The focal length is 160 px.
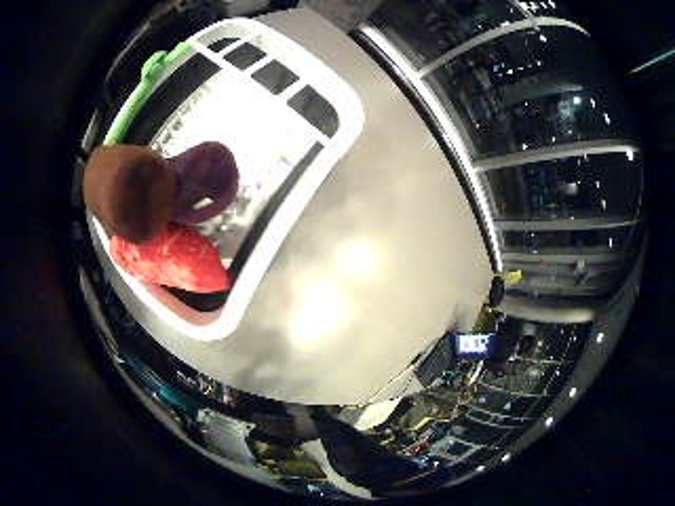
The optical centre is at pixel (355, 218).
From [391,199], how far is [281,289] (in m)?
0.314

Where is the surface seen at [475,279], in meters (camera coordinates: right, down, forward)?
(0.677, 0.395, 0.741)

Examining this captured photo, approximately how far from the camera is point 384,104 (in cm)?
39.3

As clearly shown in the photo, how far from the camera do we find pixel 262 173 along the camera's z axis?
0.709 ft

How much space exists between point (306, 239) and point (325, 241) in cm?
3.8

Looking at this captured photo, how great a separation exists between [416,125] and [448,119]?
134.5 centimetres

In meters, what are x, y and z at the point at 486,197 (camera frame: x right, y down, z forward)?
(1.859, -0.209, 1.918)

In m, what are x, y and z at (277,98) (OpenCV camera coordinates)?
(-0.094, -0.130, 0.144)

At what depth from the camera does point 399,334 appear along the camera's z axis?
0.402 m

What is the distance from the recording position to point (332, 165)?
17.8 cm

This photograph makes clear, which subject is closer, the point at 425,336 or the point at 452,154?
the point at 425,336

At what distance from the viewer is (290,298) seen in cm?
25.5

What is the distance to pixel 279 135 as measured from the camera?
23.0cm

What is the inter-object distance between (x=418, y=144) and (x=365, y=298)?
1.528 ft

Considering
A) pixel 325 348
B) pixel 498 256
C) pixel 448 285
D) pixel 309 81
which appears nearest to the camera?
pixel 309 81

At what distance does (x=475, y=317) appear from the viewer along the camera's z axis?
0.819 m

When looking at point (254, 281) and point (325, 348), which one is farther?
point (325, 348)

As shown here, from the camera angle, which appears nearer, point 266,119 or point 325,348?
point 266,119

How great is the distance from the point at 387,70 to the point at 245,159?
1.814 m

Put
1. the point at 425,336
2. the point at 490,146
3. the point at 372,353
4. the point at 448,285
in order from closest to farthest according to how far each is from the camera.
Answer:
1. the point at 372,353
2. the point at 425,336
3. the point at 448,285
4. the point at 490,146

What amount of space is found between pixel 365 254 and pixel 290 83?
0.370 meters

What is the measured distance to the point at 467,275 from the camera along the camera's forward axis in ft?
2.172

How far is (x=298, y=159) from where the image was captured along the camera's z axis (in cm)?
24.6
